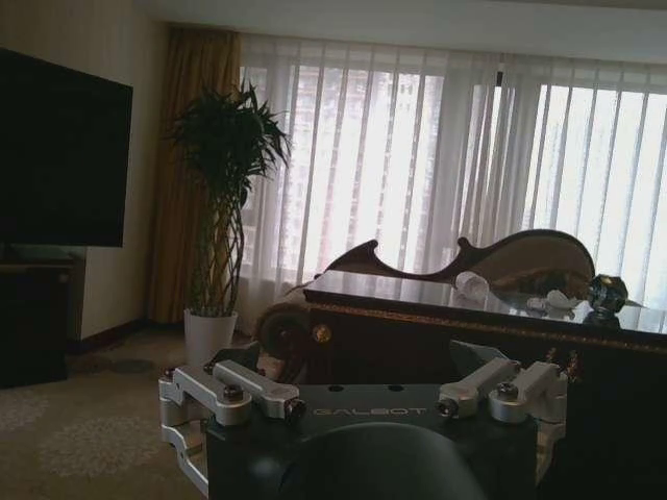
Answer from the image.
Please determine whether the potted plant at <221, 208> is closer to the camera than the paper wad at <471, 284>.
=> No
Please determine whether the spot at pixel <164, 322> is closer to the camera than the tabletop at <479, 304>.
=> No
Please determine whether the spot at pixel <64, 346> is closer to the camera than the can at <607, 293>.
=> No
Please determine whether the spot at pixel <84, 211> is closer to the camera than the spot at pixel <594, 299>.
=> No
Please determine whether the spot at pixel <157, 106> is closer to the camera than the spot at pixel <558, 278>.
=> No
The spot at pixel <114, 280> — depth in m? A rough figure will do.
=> Maybe 2.7 m.
